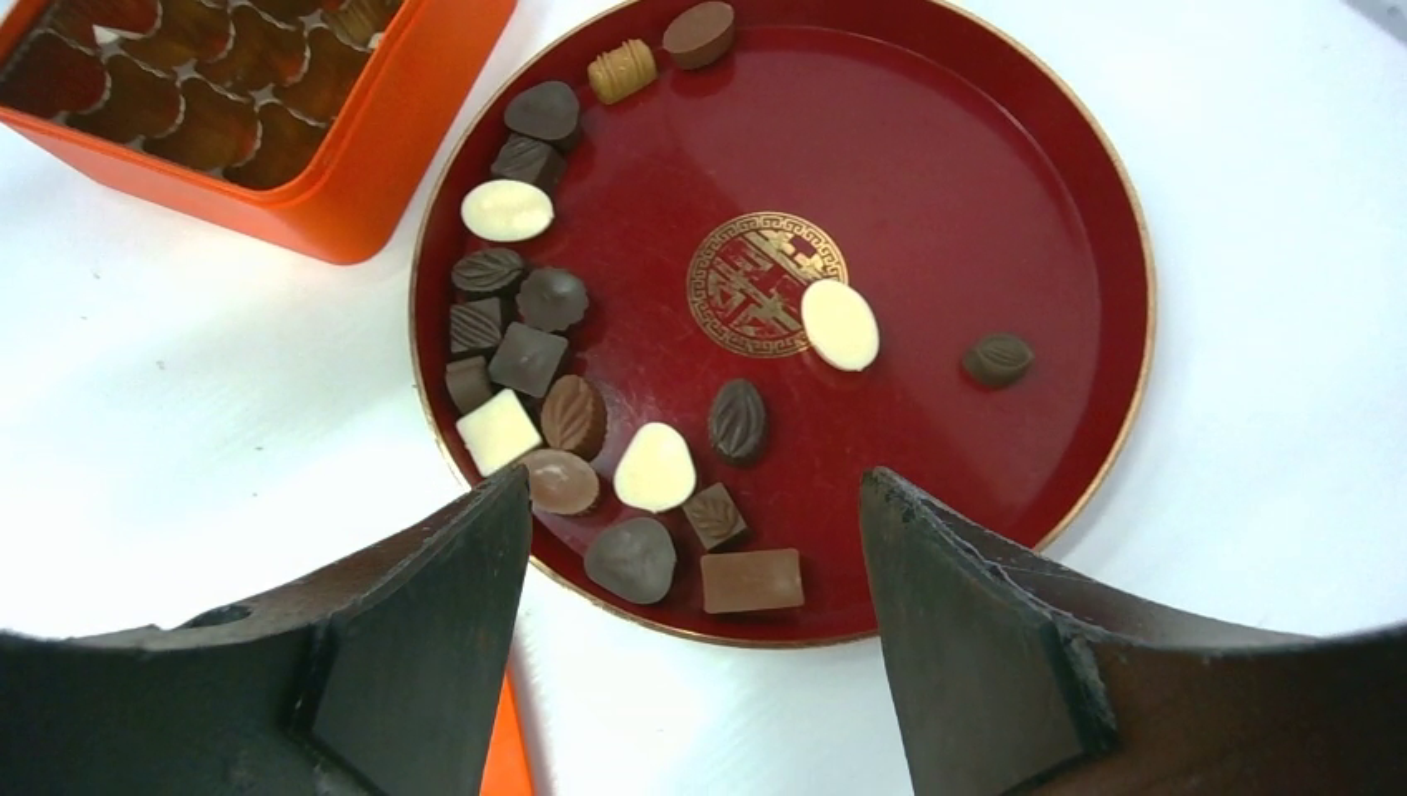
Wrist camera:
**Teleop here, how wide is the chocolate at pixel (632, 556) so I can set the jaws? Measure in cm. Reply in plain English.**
For the chocolate at pixel (632, 556), the width is 3.2 cm.

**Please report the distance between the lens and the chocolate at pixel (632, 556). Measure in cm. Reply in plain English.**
The chocolate at pixel (632, 556) is at a depth of 26.9 cm.

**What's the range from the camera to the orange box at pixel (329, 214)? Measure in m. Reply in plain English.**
The depth of the orange box at pixel (329, 214) is 0.305 m.

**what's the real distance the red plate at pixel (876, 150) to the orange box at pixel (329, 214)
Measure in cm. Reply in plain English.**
The distance of the red plate at pixel (876, 150) from the orange box at pixel (329, 214) is about 24.4 cm.

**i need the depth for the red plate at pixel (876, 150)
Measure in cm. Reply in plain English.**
The red plate at pixel (876, 150) is at a depth of 33.0 cm.

